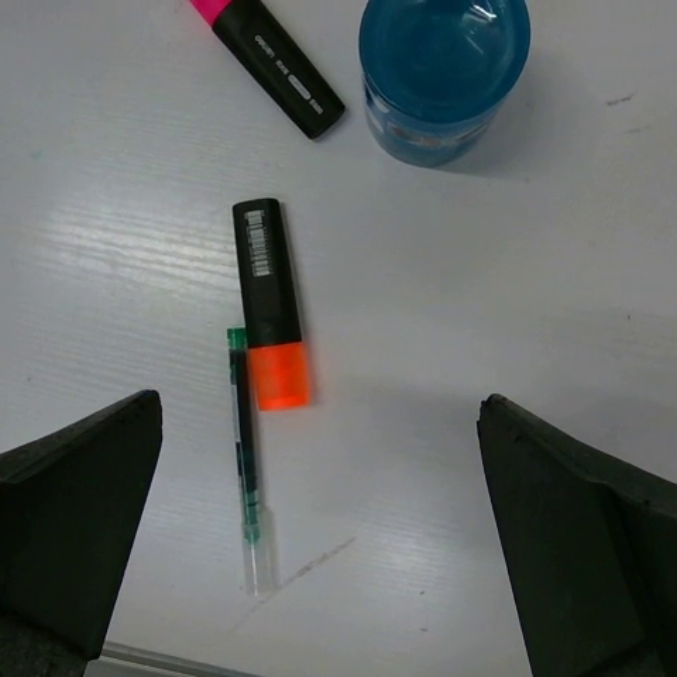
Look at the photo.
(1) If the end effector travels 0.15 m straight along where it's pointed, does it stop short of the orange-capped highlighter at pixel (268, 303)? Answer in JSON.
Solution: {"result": false}
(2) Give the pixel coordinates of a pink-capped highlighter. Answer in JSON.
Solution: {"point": [271, 57]}
